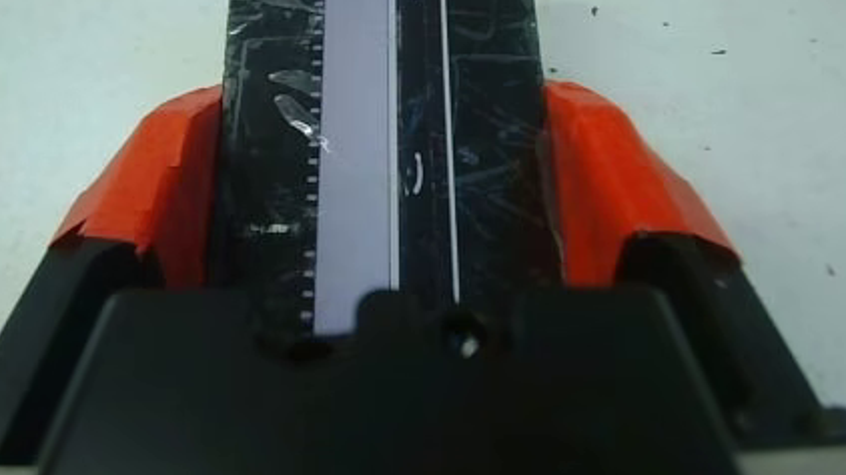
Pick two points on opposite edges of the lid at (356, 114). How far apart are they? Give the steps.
Physical size ~ 5.9 cm
Opposite edges: (224, 109), (544, 122)
Size in pixels = sqrt((544 - 224)**2 + (122 - 109)**2) = 320 px
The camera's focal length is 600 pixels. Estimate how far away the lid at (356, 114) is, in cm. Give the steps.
Distance = focal length * physical size / size in pixels = 600 * 5.9 / 320 = 11.1 cm
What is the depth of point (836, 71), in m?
0.142
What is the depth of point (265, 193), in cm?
10.4
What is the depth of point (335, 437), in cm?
4.8
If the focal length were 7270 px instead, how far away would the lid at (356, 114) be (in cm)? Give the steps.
Distance = focal length * physical size / size in pixels = 7270 * 5.9 / 320 = 134.0 cm
